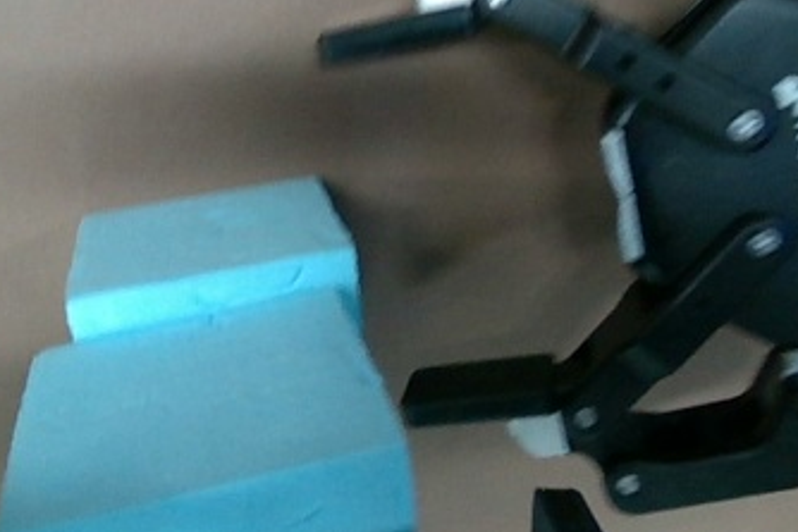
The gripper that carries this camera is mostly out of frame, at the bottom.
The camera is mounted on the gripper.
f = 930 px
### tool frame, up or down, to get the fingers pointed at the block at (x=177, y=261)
up

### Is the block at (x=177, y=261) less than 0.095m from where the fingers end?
yep

